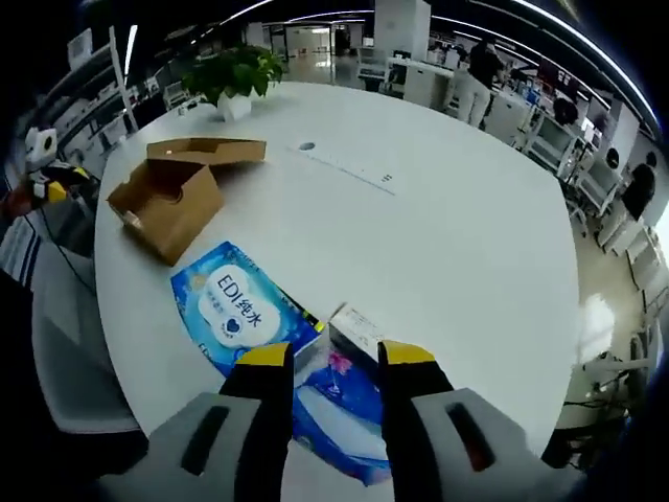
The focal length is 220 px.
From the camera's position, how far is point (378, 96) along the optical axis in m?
0.763

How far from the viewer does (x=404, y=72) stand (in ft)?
7.646

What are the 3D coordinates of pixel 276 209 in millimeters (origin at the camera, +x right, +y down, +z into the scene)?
(-98, -63, 356)

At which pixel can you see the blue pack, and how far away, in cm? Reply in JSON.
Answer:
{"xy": [234, 309], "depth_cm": 21.3}

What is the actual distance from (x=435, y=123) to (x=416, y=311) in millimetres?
639

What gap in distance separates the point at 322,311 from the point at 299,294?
0.036 metres

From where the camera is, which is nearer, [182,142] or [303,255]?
[303,255]

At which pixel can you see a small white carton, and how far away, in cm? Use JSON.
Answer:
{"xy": [355, 331], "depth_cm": 17.7}

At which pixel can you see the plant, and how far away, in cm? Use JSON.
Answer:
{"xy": [234, 73], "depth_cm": 47.6}

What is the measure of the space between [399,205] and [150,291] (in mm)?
447

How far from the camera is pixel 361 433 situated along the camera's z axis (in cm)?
12.7

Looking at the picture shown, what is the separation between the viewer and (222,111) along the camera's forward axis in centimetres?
62.1

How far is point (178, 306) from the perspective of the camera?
212 millimetres

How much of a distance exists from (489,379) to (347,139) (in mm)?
555

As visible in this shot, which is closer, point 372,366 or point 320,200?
point 372,366

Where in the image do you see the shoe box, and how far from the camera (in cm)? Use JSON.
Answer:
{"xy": [172, 194], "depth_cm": 40.3}

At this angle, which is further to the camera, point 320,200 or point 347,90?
point 347,90

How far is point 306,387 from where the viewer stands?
0.159 m

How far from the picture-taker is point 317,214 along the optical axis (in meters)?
0.345

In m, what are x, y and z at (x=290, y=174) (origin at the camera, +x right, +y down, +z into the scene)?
(-0.090, -0.145, 0.416)

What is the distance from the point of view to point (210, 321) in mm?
201
